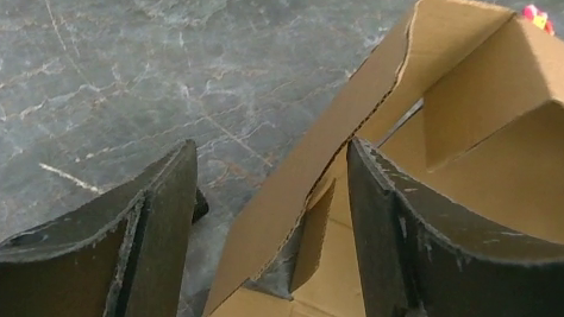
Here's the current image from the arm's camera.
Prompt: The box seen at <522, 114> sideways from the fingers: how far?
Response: 9.5 cm to the right

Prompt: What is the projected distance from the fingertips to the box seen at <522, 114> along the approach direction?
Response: 2.4 cm

